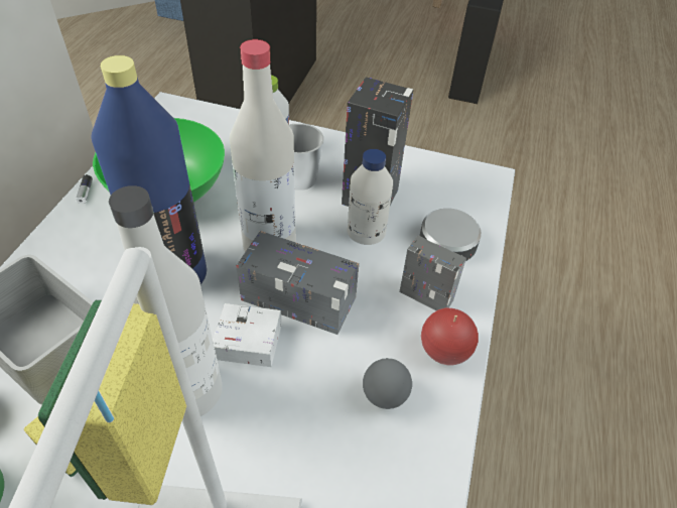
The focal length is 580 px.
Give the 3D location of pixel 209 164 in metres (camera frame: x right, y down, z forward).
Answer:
(-0.200, -0.138, 0.908)

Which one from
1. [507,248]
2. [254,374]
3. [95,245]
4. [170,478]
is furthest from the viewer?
[507,248]

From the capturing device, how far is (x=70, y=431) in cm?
23.6

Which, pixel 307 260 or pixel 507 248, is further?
pixel 507 248

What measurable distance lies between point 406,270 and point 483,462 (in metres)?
0.798

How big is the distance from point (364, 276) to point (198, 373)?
0.284 metres

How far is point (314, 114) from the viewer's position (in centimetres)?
222.7

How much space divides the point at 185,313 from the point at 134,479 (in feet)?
0.679

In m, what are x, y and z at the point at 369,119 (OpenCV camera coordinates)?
(0.040, -0.176, 0.762)

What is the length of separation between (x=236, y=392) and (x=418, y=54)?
7.185 feet

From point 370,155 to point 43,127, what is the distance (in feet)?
2.178

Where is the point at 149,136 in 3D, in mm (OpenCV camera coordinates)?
(-190, -118, 591)

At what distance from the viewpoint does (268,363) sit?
27.40 inches

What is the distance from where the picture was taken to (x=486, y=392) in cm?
146.8

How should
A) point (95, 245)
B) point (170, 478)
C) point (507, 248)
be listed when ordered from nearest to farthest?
point (170, 478) < point (95, 245) < point (507, 248)

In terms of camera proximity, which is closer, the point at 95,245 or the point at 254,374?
the point at 254,374

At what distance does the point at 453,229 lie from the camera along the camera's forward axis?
2.688 ft

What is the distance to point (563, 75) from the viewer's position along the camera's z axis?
2.493 metres

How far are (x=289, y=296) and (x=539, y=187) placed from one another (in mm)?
1513

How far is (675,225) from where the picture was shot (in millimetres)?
1900

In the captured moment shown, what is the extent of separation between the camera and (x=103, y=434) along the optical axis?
11.52 inches

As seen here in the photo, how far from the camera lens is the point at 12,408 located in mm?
657

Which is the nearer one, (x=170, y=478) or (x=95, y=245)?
(x=170, y=478)
